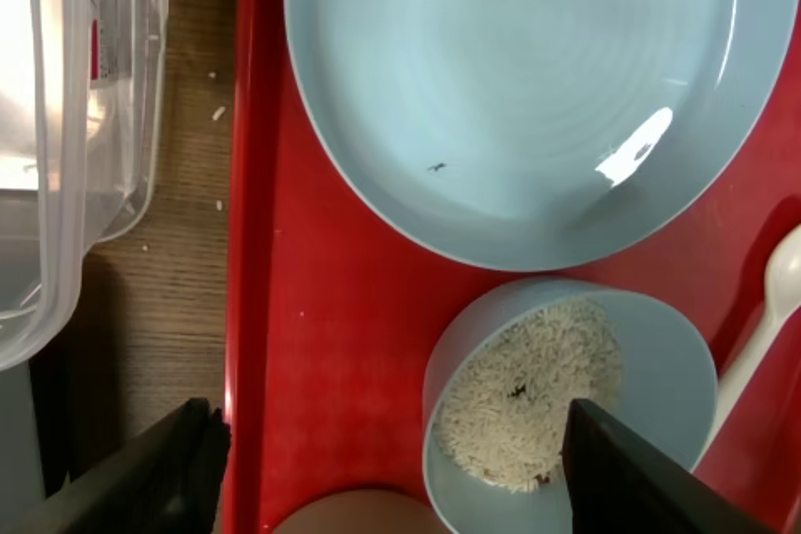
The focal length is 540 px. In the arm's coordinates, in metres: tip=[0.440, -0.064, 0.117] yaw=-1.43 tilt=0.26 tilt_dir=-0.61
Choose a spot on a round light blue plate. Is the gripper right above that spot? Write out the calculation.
Round light blue plate: at (536, 69)
Going straight down, the gripper lands at: (336, 240)
Offset right in the image ≈ 0.076 m
Offset up in the image ≈ 0.065 m
Image right, in the arm's axes = (cos(yaw), sin(yaw)) = (cos(-1.43), sin(-1.43)) = (0.140, -0.990)
Image up, in the arm's axes = (-sin(yaw), cos(yaw)) = (0.990, 0.140)
Move = offset right × image right + offset up × image up = 0.076 × (0.140, -0.990) + 0.065 × (0.990, 0.140) = (0.075, -0.066) m
Goal = tip + move = (0.440, -0.064) + (0.075, -0.066) = (0.515, -0.130) m
Distance to move = √(0.075² + (-0.066)²) = 0.100 m
Lined up (within 0.02 m)? 0.100 ≥ 0.02, so no
